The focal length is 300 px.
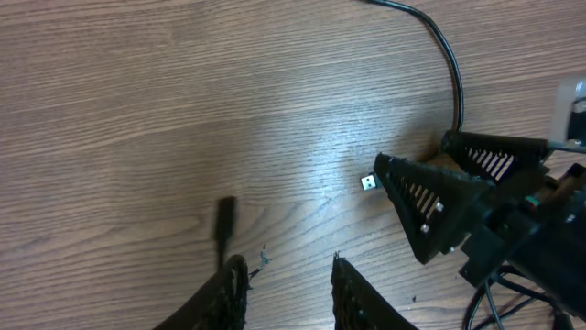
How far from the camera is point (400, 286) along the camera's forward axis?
0.302 meters

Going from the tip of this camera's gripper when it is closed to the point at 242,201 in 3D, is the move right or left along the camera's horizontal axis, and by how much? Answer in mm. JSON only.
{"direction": "left", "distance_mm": 50}

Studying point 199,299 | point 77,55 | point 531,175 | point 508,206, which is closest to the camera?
point 199,299

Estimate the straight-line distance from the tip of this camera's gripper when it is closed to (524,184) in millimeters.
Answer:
164

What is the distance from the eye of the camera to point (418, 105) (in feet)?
0.986

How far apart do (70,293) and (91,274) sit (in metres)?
0.028

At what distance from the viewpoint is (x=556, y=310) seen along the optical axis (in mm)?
308

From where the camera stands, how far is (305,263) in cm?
29.9

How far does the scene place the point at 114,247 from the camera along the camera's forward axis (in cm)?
29.3

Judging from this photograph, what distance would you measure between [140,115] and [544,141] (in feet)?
1.138

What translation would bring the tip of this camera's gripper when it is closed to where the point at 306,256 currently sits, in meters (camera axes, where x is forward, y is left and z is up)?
(0.204, -0.013, -0.058)

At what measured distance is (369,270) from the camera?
11.85 inches

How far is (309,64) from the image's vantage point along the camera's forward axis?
0.297m

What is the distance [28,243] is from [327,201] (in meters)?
0.298

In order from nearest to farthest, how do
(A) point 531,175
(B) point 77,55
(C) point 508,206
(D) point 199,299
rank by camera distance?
(D) point 199,299 → (C) point 508,206 → (A) point 531,175 → (B) point 77,55

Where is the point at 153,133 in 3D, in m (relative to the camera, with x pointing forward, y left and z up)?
(0.293, 0.139, 0.031)

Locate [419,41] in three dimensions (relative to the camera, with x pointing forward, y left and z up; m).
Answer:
(0.300, -0.128, 0.125)

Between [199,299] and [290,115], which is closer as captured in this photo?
[199,299]

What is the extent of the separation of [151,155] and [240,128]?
92 mm

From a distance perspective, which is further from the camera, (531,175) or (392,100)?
(392,100)

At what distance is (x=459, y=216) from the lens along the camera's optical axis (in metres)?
0.169

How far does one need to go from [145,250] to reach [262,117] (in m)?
0.176

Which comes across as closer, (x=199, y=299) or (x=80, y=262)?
(x=199, y=299)

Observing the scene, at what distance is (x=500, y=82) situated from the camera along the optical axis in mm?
303

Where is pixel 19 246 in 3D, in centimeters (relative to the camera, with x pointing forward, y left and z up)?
(29.1, 27.0, -8.0)

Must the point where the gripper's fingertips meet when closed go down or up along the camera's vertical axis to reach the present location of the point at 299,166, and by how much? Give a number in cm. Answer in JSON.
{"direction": "up", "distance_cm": 3.3}

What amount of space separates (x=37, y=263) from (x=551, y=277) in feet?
1.381
